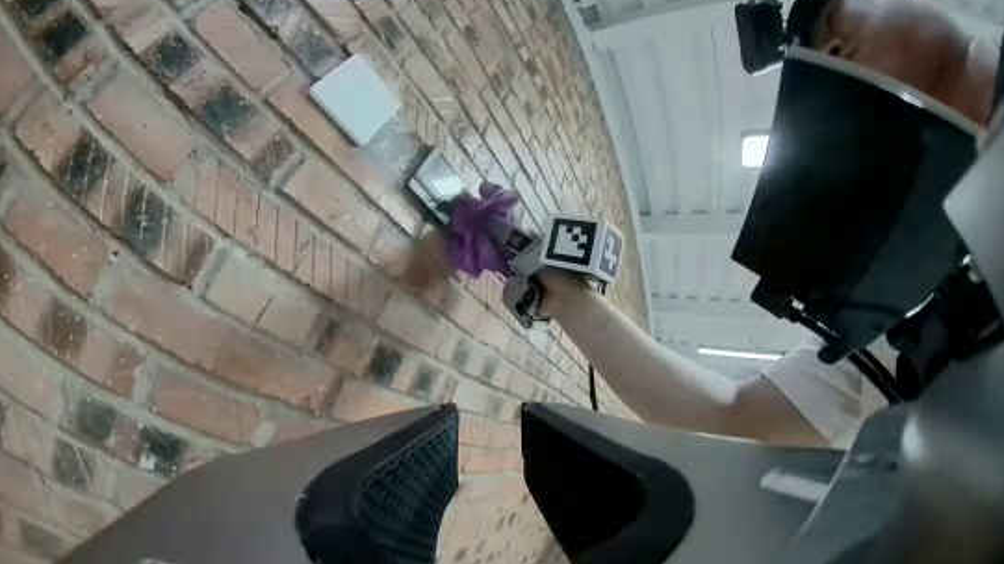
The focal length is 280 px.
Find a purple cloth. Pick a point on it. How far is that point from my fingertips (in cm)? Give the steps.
Where the fingertips would meet: pixel (495, 382), depth ≈ 11.0 cm
Purple cloth: pixel (476, 253), depth ≈ 41.6 cm
Ahead = object depth − fingertip depth = 41.6 − 11.0 = 30.6 cm
Right of the fingertips ≈ -0.9 cm
Down from the fingertips ≈ -5.5 cm
Total distance = √(ahead² + right² + down²) = √(30.6² + (-0.9)² + (-5.5)²) = 31.1 cm
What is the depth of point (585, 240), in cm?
30.1
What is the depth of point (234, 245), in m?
0.215
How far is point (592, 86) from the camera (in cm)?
104.3
